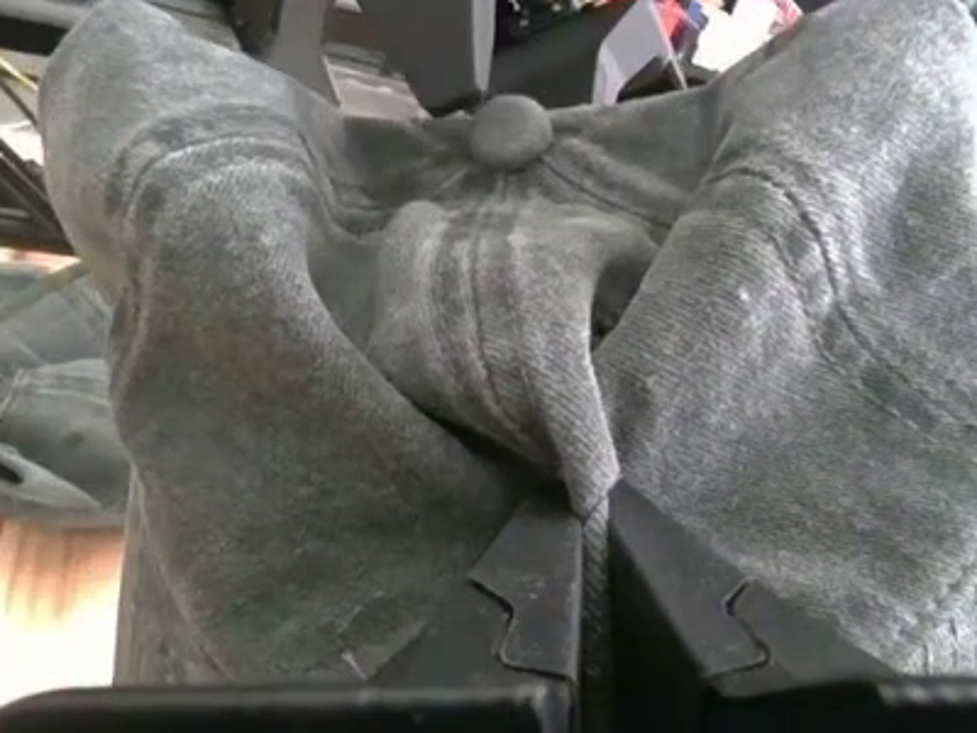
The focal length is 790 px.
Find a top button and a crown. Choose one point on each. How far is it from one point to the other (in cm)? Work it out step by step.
Top button: pixel (504, 125), depth: about 13.6 cm
Crown: pixel (565, 458), depth: about 9.7 cm
Offset across the image: about 5.4 cm
Depth offset = 13.6 - 9.7 = 3.9 cm
Straight-line distance = sqrt(offset across the image^2 + depth offset^2) = sqrt(5.4^2 + 3.9^2) = 6.7 cm
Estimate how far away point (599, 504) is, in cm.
9.4
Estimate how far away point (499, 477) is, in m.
0.108
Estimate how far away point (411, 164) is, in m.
0.140
